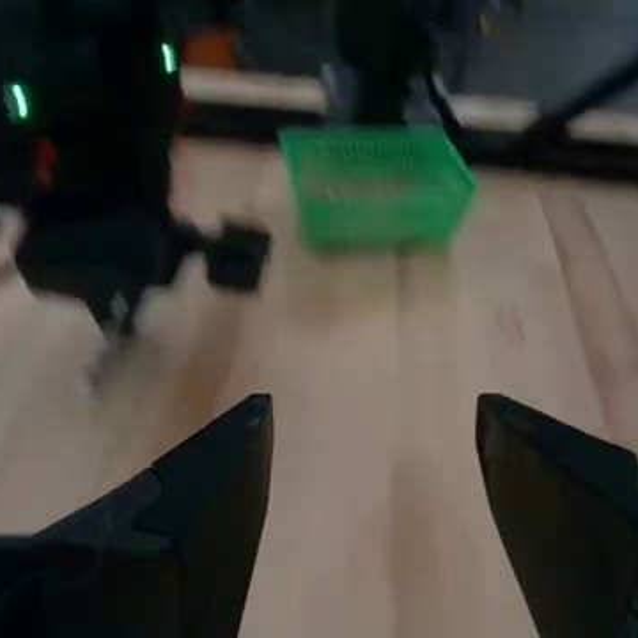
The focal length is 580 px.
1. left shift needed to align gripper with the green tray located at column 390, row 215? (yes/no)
No
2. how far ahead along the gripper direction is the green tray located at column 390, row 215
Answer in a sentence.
In the pointing direction, the distance still to close between the jaws and the green tray located at column 390, row 215 is 37.0 cm.
